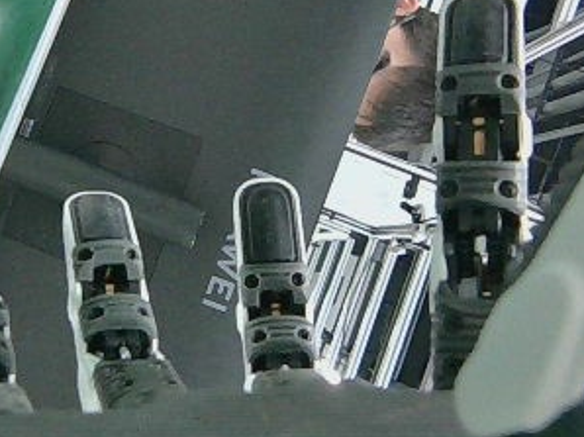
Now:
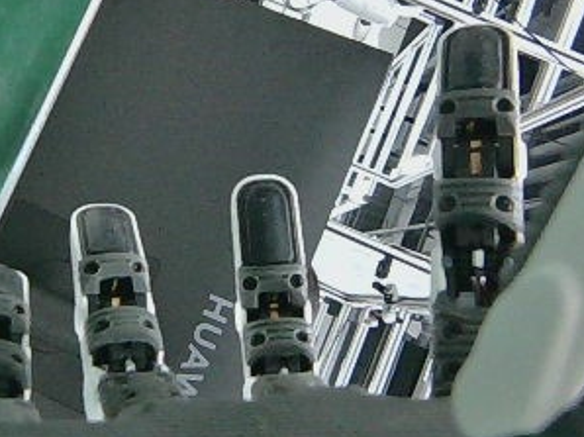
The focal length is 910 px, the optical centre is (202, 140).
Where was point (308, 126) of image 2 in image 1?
[340, 1]
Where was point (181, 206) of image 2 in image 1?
[217, 86]
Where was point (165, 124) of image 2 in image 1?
[198, 7]
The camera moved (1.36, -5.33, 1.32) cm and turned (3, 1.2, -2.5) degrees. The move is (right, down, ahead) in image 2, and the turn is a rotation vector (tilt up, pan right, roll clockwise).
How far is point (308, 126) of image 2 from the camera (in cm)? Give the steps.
Same point in image 1: (340, 1)
Lens distortion: small
With the camera's turn undone = (340, 1) rotated by (-3, -1.2, 2.5) degrees = (325, 55)
Shift in y = 55 - 126 = -71 px
Pixels from centre = 55 - 140 = -85 px
Depth = (focal length * move down - pixels from centre * move ahead) / shift = (910 * (-5.33) - (-85) * 1.32) / (-71) = (-4850.3 - (-112.2)) / (-71) = -4738.1 / (-71) = 66.7 cm
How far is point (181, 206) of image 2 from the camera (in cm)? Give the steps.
Same point in image 1: (217, 86)
Lens distortion: small
With the camera's turn undone = (217, 86) rotated by (-3, -1.2, 2.5) degrees = (199, 134)
Shift in y = 134 - 206 = -72 px
Pixels from centre = 134 - 140 = -6 px
Depth = (focal length * move down - pixels from centre * move ahead) / shift = (910 * (-5.33) - (-6) * 1.32) / (-72) = (-4850.3 - (-7.92)) / (-72) = -4842.38 / (-72) = 67.3 cm
